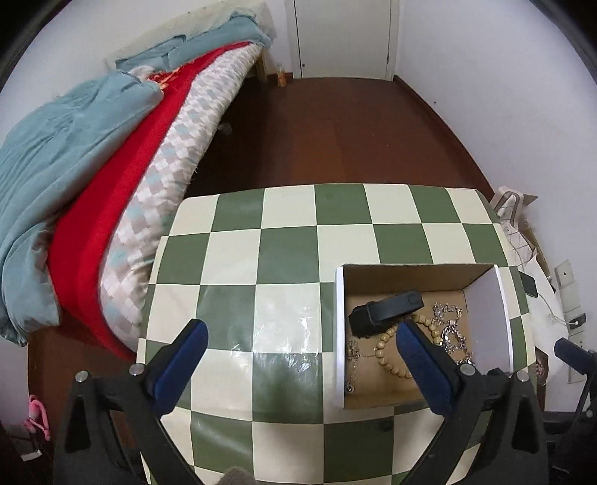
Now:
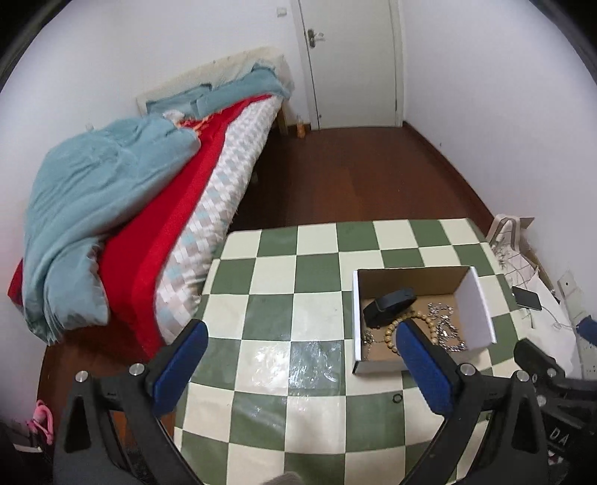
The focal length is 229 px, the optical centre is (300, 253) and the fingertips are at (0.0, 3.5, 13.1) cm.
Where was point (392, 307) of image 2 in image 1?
[389, 318]
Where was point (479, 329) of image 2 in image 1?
[494, 346]
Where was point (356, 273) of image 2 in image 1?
[341, 269]
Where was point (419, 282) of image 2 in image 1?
[424, 279]
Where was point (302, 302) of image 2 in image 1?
[266, 296]
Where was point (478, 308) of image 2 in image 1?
[496, 318]
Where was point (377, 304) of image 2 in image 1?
[369, 314]
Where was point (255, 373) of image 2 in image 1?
[212, 389]
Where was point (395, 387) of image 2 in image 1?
[384, 414]
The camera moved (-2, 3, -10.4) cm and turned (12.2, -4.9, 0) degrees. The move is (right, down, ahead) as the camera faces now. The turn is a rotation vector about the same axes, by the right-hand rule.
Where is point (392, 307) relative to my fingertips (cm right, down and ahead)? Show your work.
Same point in image 1: (389, 318)
Lens distortion: small
With the camera's turn undone = (389, 318) rotated by (-12.2, 4.9, 0) degrees = (422, 379)
Disparity in y = 379 - 307 = 72 px
Pixels from centre = 379 - 253 = 126 px
Depth = (focal length * move down - pixels from centre * move ahead) / disparity = (229 * 3 - 126 * (-10.4)) / 72 = (687 - (-1310.4)) / 72 = 1997.4 / 72 = 27.7 cm
Right of the camera ~ 12.0 cm
Down from the camera ~ 7.1 cm
From the fingertips = (right, down, depth) - fingertips = (12.0, 7.1, 27.7) - (0.0, 3.5, 13.1) = (12.0, 3.6, 14.6) cm
Between the fingers? no
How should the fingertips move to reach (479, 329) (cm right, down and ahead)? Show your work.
Same point in image 1: (494, 346)
Lens distortion: too large to triangulate
Estimated depth ~ 22.4 cm
Right of the camera ~ 23.9 cm
Down from the camera ~ 10.2 cm
From the fingertips = (right, down, depth) - fingertips = (23.9, 10.2, 22.4) - (0.0, 3.5, 13.1) = (23.9, 6.7, 9.3) cm
Between the fingers? no
